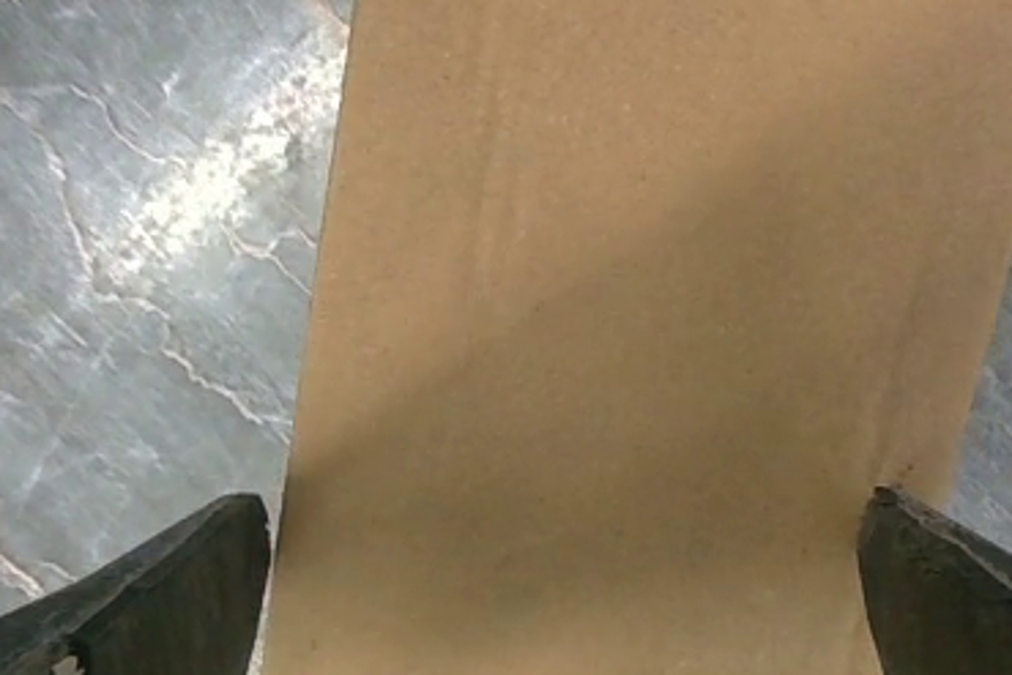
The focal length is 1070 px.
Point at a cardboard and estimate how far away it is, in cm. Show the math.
Location: (698, 99)
Edges: (303, 392), (865, 495)
Size in the image = √((865 - 303)² + (495 - 392)²) = 571 px
Actual size ≈ 8.0 cm
Distance from the camera = focal length · actual size / size in the image = 1070 · 8.0 / 571 = 15.0 cm
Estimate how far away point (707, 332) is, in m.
0.146
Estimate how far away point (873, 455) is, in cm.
15.0
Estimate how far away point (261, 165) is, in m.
0.193
